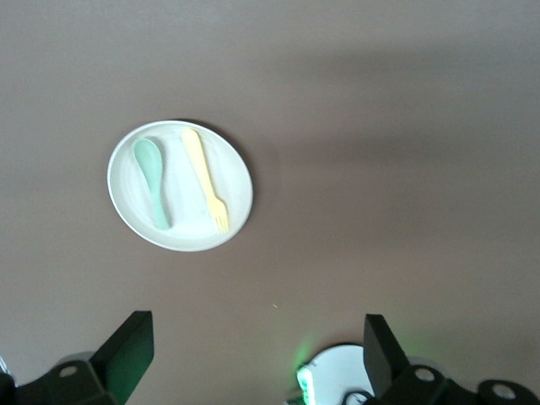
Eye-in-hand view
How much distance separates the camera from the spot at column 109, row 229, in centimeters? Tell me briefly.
The spot at column 109, row 229 appears at a camera distance of 55.9 cm.

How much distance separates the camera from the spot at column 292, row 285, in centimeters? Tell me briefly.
The spot at column 292, row 285 appears at a camera distance of 60.1 cm.

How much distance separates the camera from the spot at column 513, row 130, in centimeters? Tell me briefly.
The spot at column 513, row 130 appears at a camera distance of 47.5 cm.

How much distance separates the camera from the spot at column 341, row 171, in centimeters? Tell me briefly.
The spot at column 341, row 171 appears at a camera distance of 50.8 cm.

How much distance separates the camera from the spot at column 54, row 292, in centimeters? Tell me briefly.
The spot at column 54, row 292 appears at a camera distance of 61.5 cm.

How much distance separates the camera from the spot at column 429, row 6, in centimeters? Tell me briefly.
The spot at column 429, row 6 appears at a camera distance of 41.2 cm.

